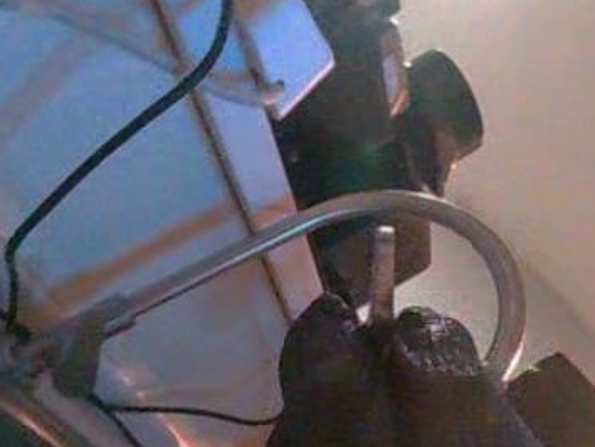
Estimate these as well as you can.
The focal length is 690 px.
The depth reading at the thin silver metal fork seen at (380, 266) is 102 mm.
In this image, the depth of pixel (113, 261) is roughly 503 mm.
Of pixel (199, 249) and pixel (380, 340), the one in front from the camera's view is pixel (380, 340).
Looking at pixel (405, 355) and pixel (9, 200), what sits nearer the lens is pixel (405, 355).
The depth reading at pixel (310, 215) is 487 mm.
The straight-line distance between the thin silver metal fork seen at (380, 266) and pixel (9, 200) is 388 mm.
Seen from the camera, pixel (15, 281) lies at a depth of 437 mm.
